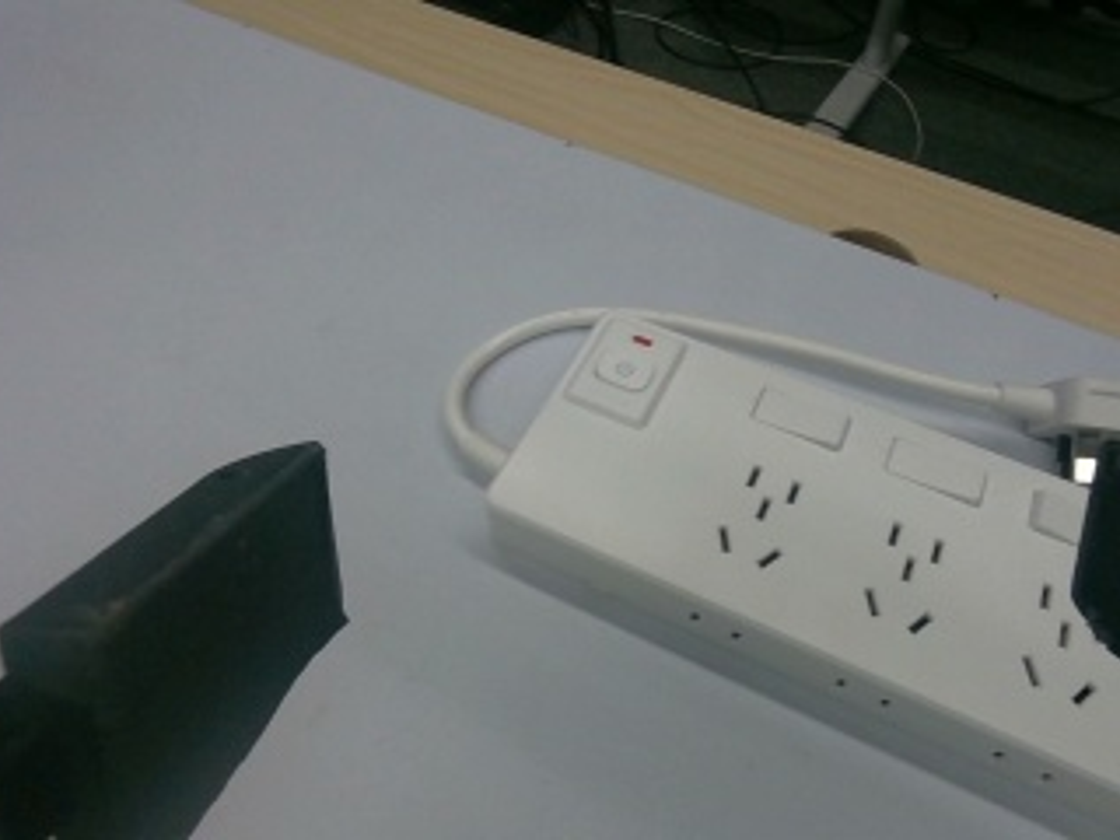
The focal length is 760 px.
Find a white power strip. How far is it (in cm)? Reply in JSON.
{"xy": [852, 547], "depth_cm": 21.9}
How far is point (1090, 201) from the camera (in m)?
1.39
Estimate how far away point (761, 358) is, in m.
0.28
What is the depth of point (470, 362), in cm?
27.7
